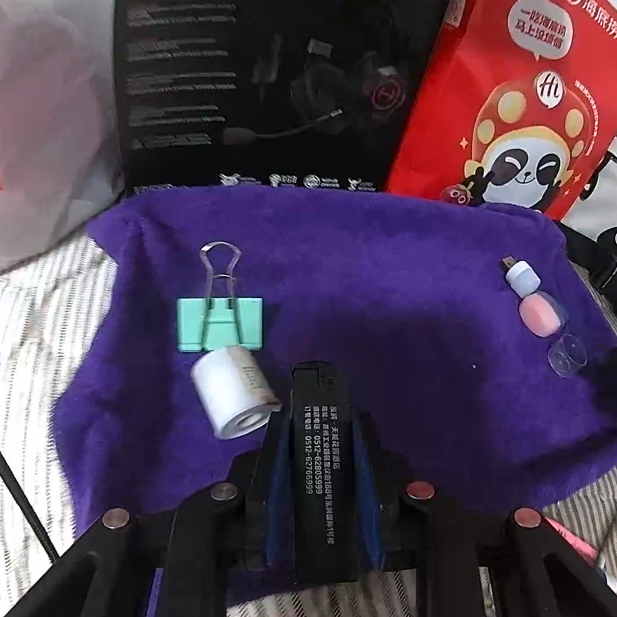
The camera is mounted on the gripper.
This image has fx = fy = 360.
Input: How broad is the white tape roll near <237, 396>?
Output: Around 2.8 cm, I'd say.
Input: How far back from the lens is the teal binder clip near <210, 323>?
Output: Depth: 16.9 cm.
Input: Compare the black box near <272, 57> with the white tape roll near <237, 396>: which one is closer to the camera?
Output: The white tape roll is in front.
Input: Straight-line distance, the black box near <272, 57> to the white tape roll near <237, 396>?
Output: The distance is about 19.8 cm.
